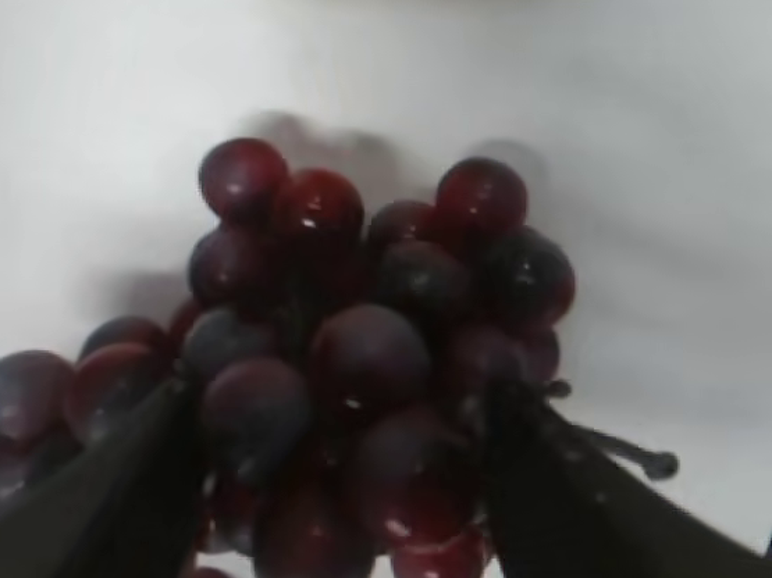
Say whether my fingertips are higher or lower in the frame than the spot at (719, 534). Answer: higher
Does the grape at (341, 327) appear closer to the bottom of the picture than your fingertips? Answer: no
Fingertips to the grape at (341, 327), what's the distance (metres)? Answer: 0.020 m
